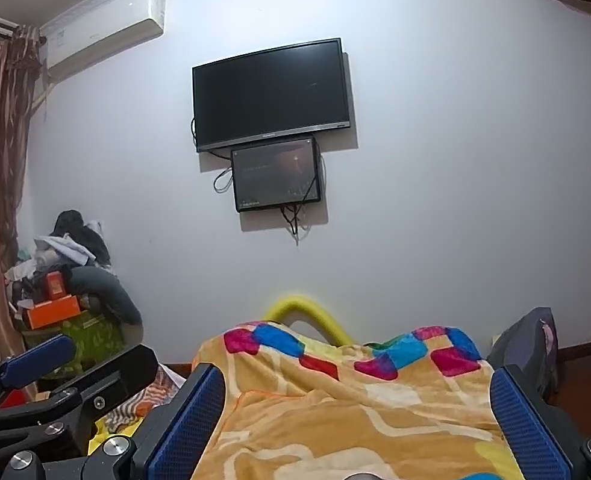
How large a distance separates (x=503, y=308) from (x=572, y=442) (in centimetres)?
179.6

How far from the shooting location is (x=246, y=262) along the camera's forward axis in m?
1.789

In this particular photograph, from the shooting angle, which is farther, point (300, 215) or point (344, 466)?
point (300, 215)

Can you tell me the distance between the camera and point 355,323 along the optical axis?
5.650ft

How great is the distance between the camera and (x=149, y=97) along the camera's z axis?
1801mm

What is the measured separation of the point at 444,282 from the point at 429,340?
766 mm

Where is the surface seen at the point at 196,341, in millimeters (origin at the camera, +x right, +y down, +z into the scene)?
(-537, 526, 1886)

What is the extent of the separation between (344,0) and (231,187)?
1085 millimetres

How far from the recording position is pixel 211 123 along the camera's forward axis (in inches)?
65.83

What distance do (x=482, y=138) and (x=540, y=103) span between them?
0.390 metres

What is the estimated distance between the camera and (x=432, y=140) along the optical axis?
1565mm

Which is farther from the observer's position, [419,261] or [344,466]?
[419,261]

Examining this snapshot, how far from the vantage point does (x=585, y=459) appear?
0.200 ft

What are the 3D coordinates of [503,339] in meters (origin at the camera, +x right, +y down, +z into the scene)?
(0.948, 0.450, 1.472)

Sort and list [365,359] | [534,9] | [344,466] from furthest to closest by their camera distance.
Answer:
[534,9], [365,359], [344,466]

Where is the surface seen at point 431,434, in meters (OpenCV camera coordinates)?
(0.207, 0.307, 0.502)

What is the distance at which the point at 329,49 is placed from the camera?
153.6 cm

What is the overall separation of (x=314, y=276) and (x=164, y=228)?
2.658 ft

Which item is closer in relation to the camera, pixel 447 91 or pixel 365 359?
pixel 365 359

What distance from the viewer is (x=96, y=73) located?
6.085 feet

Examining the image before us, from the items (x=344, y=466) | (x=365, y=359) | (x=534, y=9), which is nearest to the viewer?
(x=344, y=466)

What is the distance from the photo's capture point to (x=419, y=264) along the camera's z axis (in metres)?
1.636

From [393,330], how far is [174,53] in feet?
5.983
